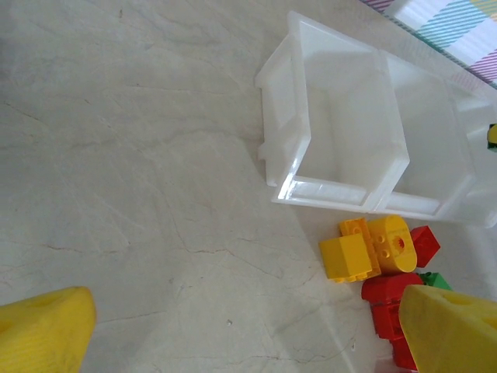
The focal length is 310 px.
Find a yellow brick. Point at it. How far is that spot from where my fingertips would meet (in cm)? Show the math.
Where the fingertips would meet: pixel (246, 302), depth ≈ 9.3 cm
Yellow brick: pixel (345, 259), depth ≈ 28.9 cm
Forward = object depth − fingertip depth = 28.9 − 9.3 = 19.6 cm
Right of the fingertips ≈ 9.6 cm
Down from the fingertips ≈ 3.4 cm
Straight-line distance = √(forward² + right² + down²) = √(19.6² + 9.6² + 3.4²) = 22.1 cm
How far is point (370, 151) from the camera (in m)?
0.323
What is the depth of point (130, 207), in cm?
24.6
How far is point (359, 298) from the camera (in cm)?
32.1
